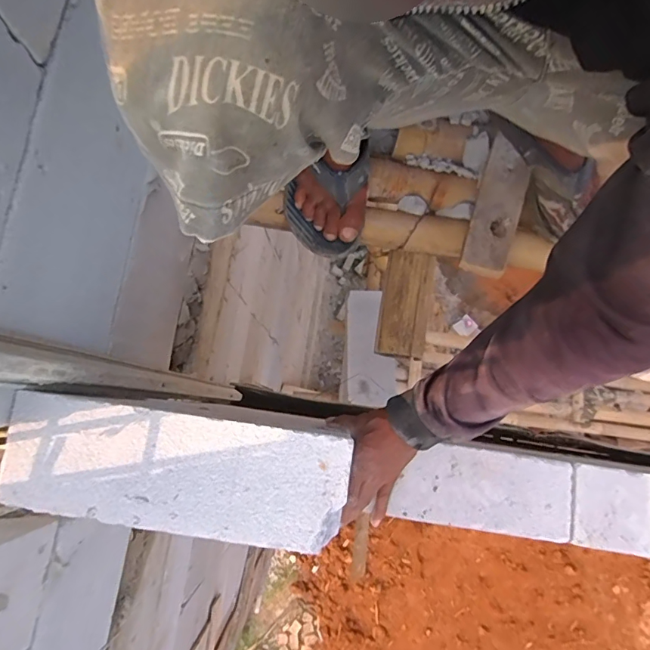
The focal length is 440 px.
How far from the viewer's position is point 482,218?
1.857 feet

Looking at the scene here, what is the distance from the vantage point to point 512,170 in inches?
22.69

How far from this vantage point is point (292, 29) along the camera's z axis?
6.61 inches

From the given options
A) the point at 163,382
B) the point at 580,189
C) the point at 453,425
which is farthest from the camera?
the point at 163,382

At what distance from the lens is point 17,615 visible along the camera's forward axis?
451 mm

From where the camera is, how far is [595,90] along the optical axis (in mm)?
303

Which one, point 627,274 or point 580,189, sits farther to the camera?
point 580,189

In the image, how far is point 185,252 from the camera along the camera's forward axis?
748 mm

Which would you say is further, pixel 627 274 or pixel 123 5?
pixel 627 274

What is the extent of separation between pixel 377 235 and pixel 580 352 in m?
0.323

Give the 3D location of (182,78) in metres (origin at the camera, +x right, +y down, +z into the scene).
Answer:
(-0.055, -0.095, 0.171)

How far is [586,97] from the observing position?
312 millimetres

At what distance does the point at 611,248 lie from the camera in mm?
316

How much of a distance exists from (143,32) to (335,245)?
44.1cm

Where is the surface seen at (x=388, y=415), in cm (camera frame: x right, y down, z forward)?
(7.4, 10.6, 52.0)

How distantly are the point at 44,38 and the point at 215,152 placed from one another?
324 millimetres

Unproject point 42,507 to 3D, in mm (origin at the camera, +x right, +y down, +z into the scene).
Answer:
(-241, 156, 377)

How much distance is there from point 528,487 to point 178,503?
0.436 meters

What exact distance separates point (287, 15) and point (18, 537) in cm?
51.6

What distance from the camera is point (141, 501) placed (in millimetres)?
380

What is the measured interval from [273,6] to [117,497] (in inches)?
14.87

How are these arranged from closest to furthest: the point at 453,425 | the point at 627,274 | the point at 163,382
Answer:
the point at 627,274
the point at 453,425
the point at 163,382

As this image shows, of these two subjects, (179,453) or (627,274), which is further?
(179,453)
